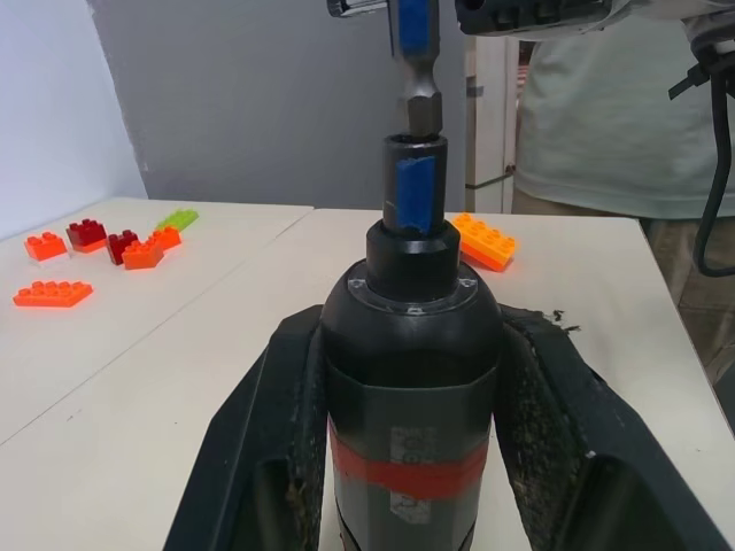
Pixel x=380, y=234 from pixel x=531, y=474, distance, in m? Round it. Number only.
0.05

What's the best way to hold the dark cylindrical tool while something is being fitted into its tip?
Firmly by its body, kept upright

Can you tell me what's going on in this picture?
Two dark gripper fingers hold a black and grey cylindrical tool upright while a metal bit with blue tape meets its tip, above a white table with colourful toy bricks scattered on it.

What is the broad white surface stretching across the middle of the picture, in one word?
Table

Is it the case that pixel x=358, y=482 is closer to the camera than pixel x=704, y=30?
yes

